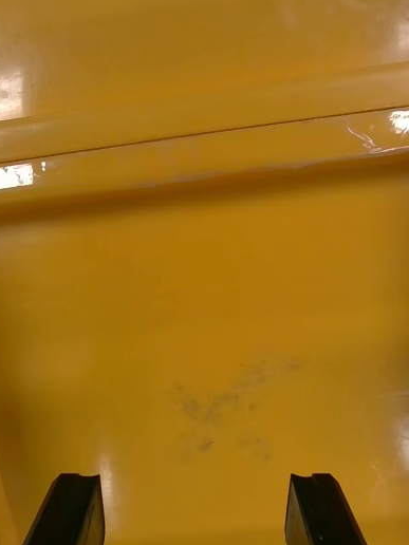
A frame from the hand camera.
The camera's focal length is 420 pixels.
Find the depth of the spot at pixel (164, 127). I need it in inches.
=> It's 6.2 in away.
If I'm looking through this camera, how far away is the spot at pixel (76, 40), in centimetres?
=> It's about 21.1 cm away.
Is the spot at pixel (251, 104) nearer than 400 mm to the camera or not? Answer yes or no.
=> Yes.
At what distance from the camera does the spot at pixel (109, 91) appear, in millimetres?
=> Looks like 215 mm.
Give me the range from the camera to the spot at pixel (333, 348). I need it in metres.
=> 0.243 m or so.
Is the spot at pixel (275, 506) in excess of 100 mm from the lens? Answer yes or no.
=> Yes.
